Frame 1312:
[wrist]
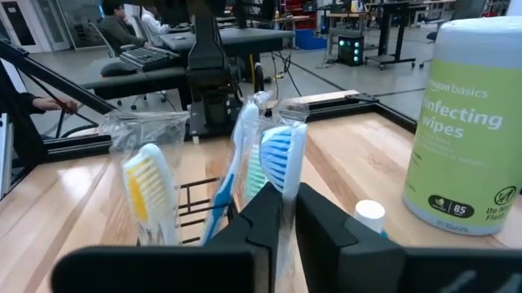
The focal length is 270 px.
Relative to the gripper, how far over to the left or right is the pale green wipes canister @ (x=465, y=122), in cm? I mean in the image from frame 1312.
right by 17.9cm
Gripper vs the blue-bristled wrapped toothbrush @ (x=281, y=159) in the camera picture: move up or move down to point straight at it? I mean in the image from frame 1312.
up
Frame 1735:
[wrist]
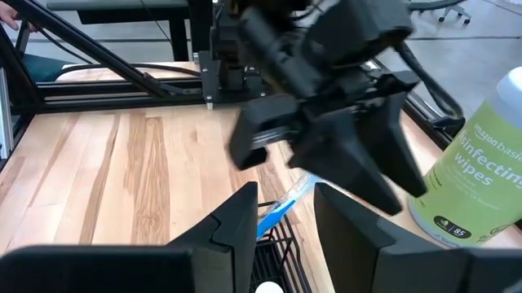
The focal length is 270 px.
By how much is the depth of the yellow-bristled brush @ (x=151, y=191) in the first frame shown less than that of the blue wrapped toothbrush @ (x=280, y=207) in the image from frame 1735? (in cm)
15.3cm
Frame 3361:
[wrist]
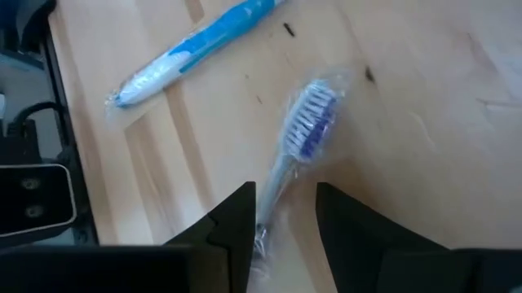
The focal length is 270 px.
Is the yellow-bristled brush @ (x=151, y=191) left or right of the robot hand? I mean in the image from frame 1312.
left
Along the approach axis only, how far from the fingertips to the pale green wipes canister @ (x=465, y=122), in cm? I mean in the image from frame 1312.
14.1cm
